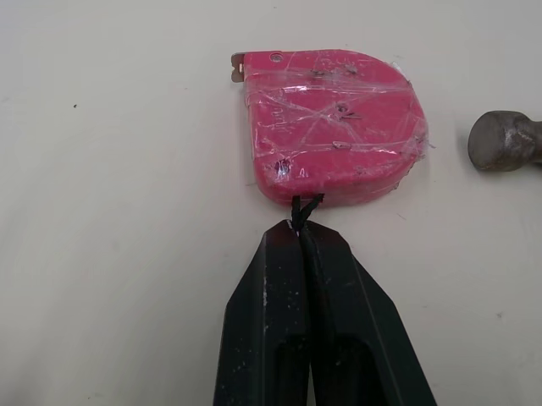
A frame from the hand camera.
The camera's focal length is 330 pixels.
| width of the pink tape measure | 5.8 centimetres |
